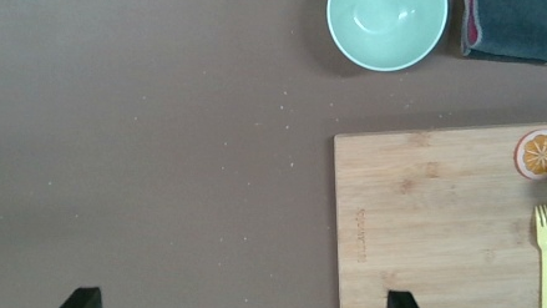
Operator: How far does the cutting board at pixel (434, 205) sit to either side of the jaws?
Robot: Right by 19.2 centimeters.
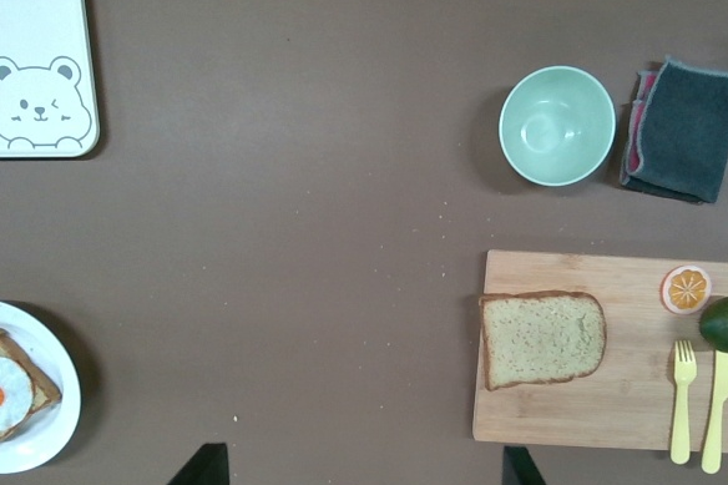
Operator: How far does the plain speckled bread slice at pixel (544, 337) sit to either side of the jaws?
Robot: Right by 17.8 centimeters.
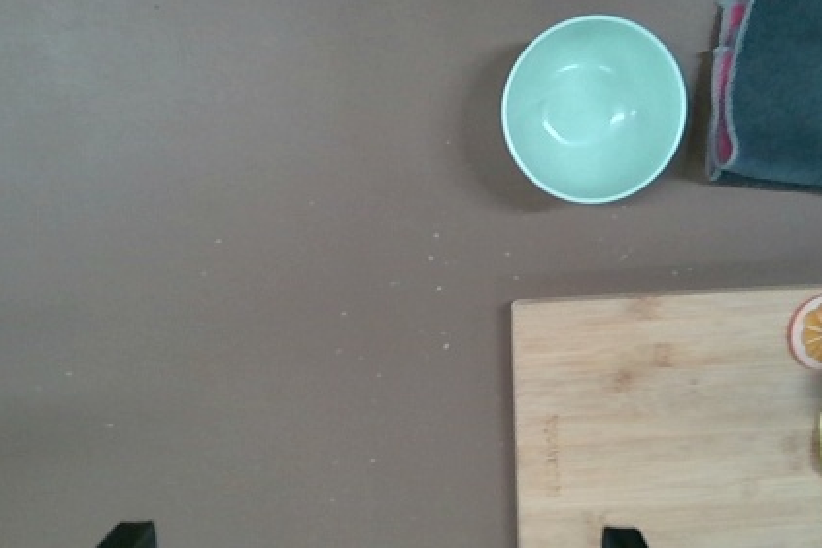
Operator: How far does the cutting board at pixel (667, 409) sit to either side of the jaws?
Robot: Right by 18.8 centimeters.
